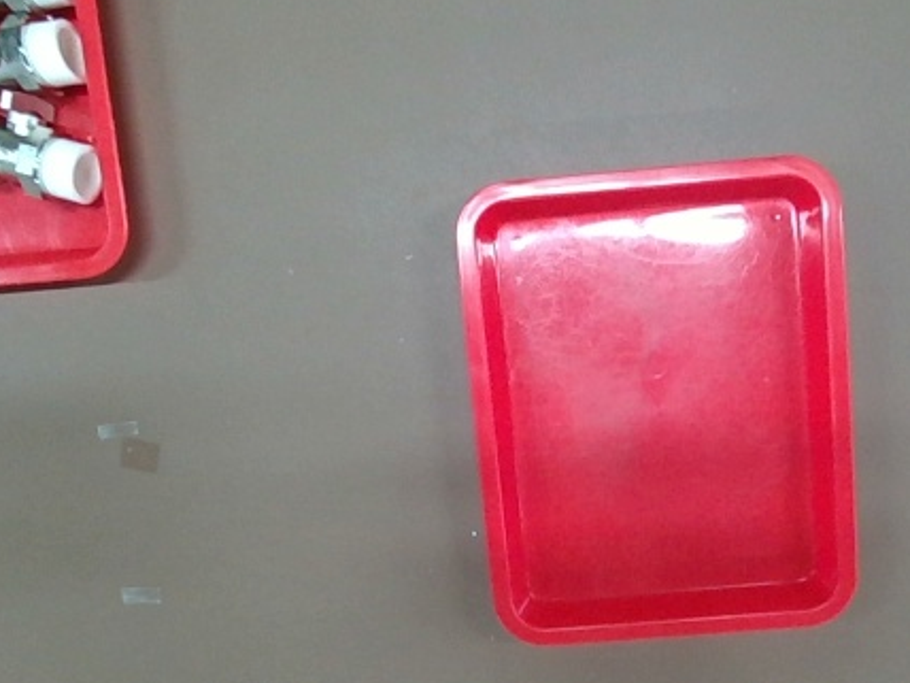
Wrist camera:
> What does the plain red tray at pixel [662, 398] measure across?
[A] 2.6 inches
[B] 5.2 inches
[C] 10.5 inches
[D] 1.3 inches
[C] 10.5 inches
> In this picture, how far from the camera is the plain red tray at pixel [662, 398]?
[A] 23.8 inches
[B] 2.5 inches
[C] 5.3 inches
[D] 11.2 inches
[A] 23.8 inches
